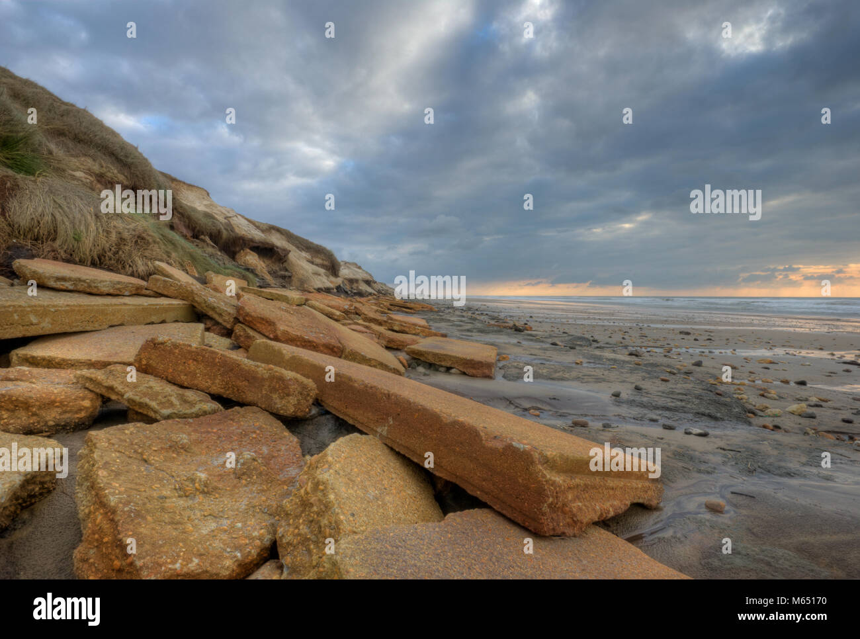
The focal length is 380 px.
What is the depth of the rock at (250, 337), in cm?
331.6
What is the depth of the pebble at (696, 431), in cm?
313.7
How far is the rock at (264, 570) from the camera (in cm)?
130.4
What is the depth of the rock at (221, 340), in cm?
337.3
